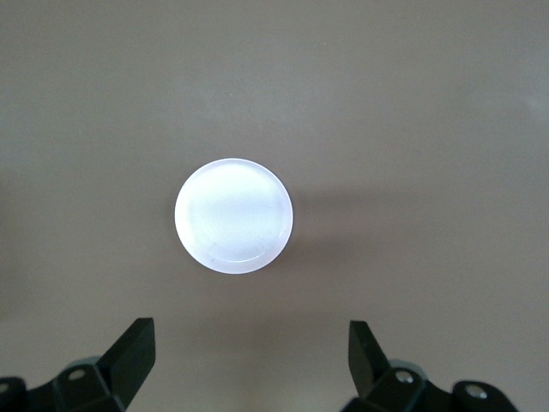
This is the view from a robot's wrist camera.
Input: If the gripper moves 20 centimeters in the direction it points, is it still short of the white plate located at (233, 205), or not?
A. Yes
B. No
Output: A. Yes
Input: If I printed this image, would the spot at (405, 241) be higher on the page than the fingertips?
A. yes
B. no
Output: A. yes
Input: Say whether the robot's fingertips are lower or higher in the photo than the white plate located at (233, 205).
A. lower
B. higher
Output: A. lower
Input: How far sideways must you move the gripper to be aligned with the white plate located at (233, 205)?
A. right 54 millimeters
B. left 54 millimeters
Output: B. left 54 millimeters
